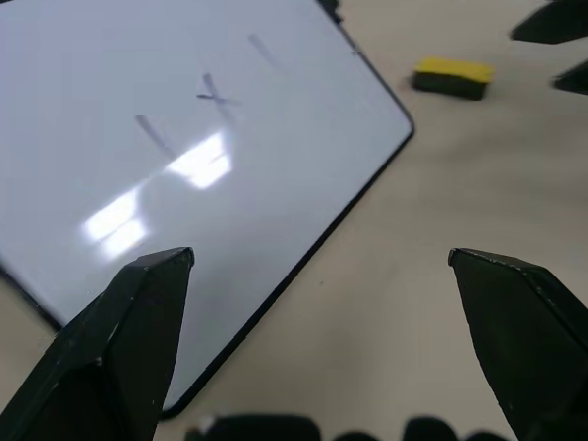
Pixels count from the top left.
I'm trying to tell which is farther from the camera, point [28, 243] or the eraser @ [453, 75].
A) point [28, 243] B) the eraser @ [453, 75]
B)
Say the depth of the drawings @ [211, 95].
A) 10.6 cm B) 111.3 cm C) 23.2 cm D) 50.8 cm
C)
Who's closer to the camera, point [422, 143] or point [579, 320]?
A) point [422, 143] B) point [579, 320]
B)
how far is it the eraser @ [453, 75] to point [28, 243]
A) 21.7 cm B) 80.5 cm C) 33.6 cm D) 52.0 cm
C)
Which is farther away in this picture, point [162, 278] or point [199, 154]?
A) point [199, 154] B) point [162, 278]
A)
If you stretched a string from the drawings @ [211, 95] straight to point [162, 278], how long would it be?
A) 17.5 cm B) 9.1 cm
A)
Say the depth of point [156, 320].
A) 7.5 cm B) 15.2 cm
A)
